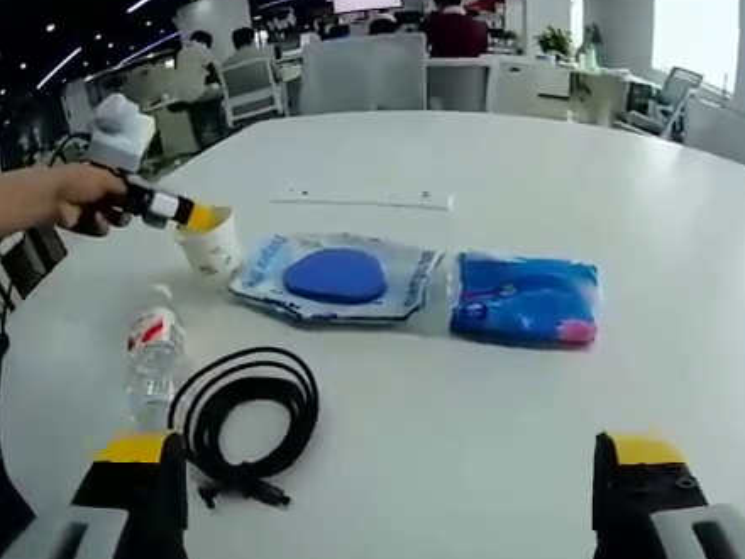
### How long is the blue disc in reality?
11.1cm

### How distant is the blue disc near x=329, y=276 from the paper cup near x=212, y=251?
13.4cm

